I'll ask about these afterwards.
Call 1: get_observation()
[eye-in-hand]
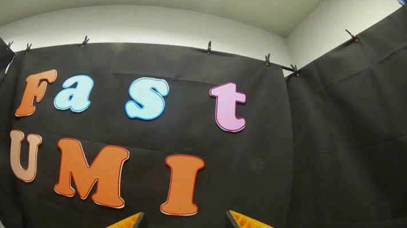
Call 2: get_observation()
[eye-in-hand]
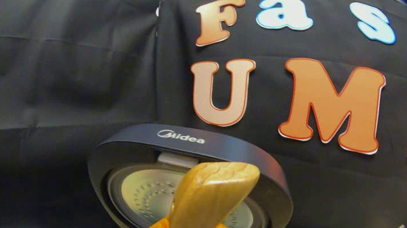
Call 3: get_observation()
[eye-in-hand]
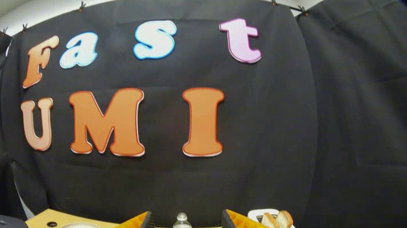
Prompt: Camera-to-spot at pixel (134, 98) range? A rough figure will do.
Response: 28 in.

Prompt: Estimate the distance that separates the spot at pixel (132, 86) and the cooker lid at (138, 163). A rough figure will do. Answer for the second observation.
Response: 35 in.

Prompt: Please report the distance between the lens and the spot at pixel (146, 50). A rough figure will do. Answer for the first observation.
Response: 39 in.

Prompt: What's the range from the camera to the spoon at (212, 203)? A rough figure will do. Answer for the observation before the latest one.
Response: 3 in.

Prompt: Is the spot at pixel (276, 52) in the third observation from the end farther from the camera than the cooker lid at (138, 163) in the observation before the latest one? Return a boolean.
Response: True

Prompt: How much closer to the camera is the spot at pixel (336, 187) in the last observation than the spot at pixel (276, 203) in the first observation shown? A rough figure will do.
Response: 6 in.

